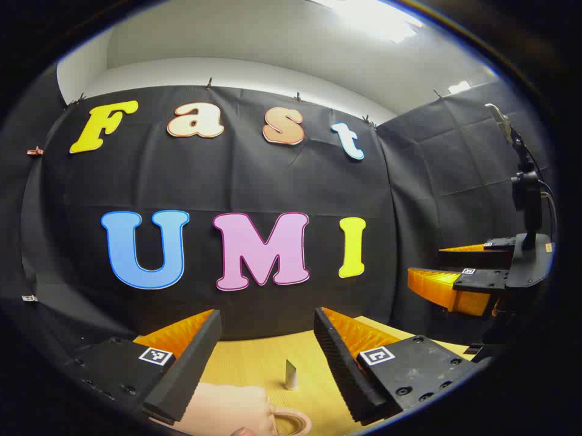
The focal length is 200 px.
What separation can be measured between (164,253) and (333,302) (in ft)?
2.230

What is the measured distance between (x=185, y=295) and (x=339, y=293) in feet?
1.954

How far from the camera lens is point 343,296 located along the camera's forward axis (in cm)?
74.7

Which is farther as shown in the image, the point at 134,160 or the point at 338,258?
the point at 338,258

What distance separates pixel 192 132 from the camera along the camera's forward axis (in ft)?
1.985

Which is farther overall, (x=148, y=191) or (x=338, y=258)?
(x=338, y=258)

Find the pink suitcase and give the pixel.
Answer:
(229, 409)

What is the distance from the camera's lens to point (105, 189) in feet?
1.415

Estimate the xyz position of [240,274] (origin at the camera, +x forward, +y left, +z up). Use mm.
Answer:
(614, 168, -219)

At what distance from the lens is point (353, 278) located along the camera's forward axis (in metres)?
0.779

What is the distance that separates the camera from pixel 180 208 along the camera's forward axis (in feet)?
1.837

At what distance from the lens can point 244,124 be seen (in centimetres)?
70.1

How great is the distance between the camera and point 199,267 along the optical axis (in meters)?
0.565

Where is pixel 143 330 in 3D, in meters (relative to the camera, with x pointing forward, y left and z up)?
(0.434, 0.523, -0.477)

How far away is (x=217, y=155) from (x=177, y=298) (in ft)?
1.961

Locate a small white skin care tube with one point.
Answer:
(291,375)

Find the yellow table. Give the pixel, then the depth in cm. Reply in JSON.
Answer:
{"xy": [256, 363], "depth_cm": 46.2}

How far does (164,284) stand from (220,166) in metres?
0.504

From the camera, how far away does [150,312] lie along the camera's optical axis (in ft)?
1.511
